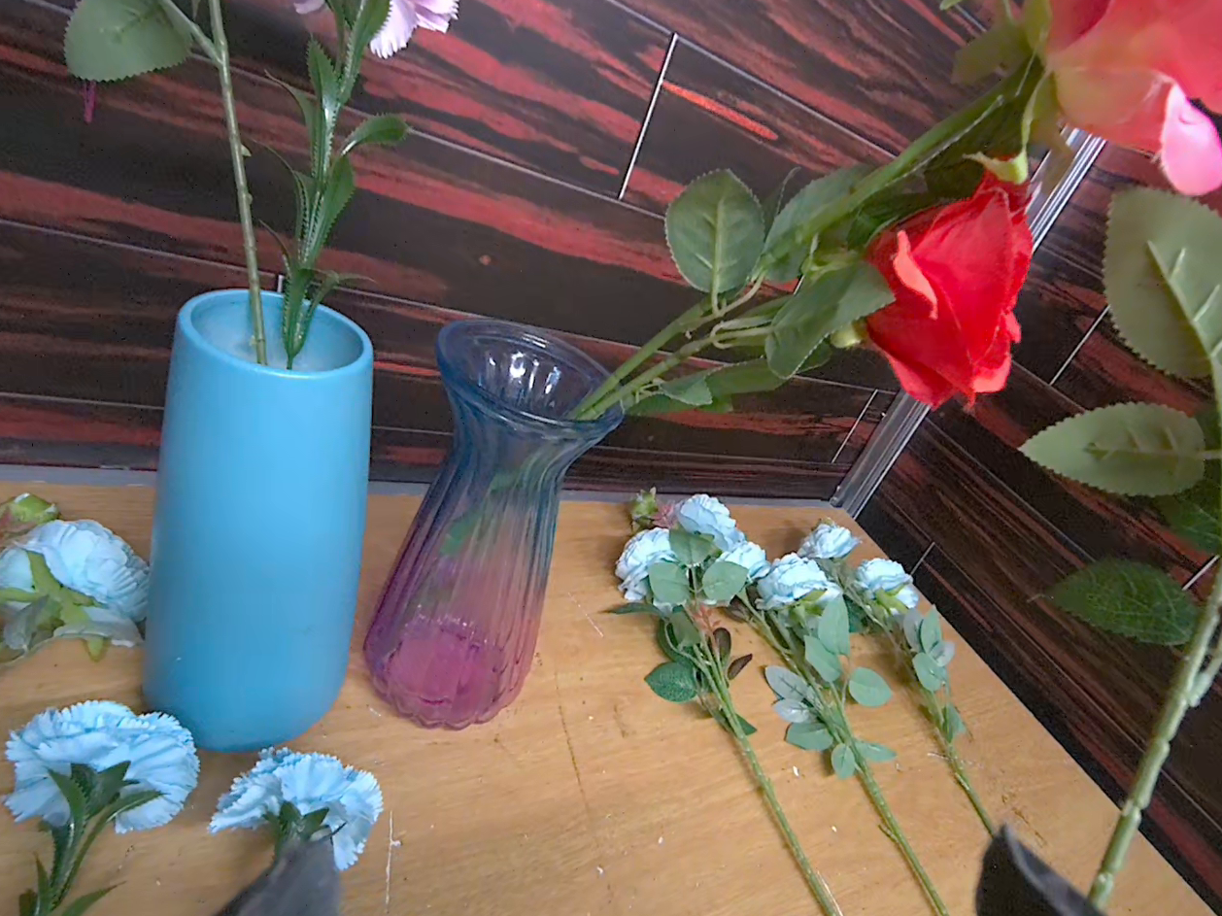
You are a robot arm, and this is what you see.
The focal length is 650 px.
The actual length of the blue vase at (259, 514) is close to 22 cm.
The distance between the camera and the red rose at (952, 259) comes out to 20 cm.
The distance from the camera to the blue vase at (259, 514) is 28 cm.
